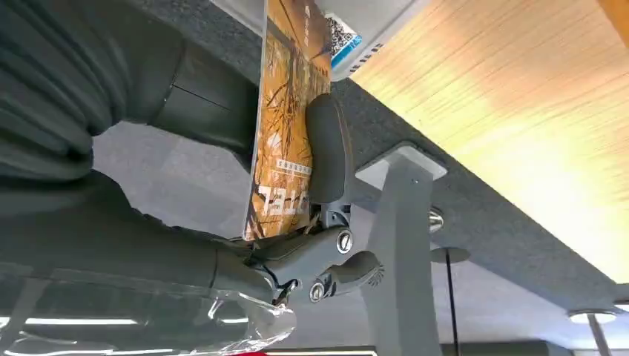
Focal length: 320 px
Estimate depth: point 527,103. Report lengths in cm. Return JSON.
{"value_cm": 19.4}
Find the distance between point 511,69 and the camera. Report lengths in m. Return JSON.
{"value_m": 0.177}
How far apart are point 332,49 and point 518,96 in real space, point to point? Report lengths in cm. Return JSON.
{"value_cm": 12.3}
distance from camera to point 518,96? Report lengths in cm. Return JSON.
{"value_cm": 19.1}
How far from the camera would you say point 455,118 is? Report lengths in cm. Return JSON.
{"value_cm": 21.1}
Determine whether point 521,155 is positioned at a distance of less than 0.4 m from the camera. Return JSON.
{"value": true}
